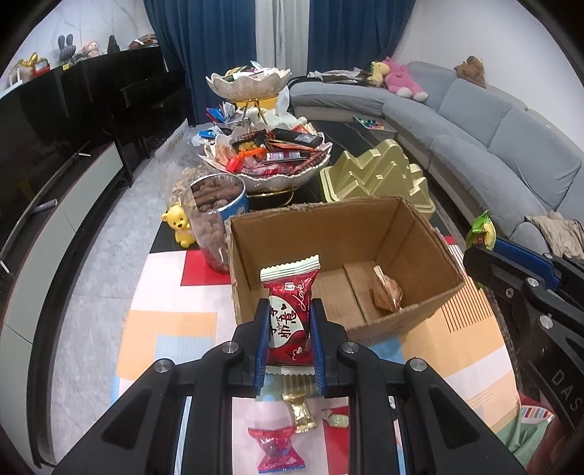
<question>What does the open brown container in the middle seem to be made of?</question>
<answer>It seems to be made of cardboard.</answer>
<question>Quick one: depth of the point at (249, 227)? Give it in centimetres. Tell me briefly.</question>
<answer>Around 25.2 centimeters.</answer>
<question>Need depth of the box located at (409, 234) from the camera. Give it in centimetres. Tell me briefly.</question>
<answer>About 27.8 centimeters.</answer>
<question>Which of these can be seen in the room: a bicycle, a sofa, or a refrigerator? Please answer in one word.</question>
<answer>Sofa</answer>
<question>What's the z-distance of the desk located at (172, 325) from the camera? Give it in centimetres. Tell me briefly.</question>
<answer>I'd say 31.0 centimeters.</answer>
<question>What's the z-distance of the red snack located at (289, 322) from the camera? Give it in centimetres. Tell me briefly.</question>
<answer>Looks like 10.8 centimeters.</answer>
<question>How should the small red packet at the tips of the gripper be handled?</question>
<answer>Hold it gently so the wrapper doesn't tear and whatever is inside doesn't get crushed.</answer>
